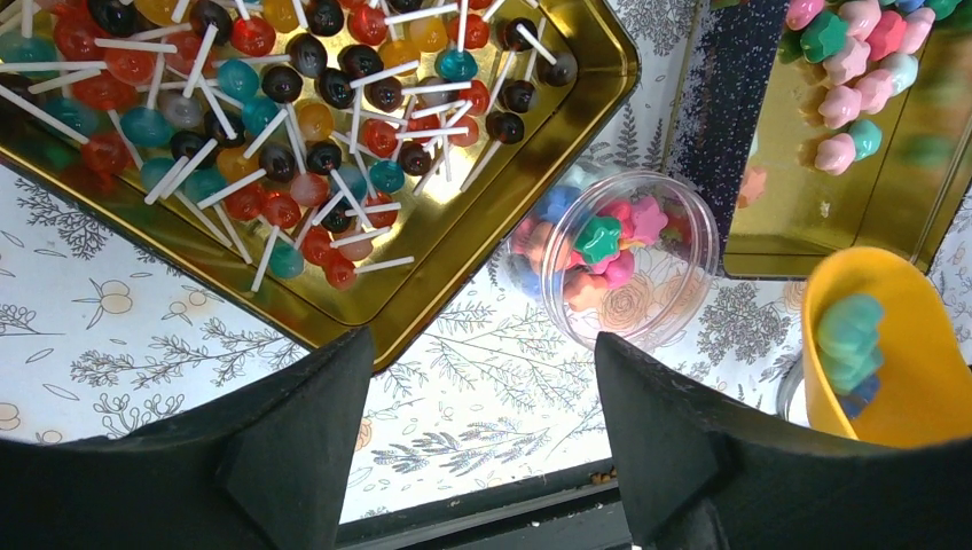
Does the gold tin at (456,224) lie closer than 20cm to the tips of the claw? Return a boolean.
true

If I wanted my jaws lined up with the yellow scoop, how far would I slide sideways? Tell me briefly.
Around 17.3cm to the right.

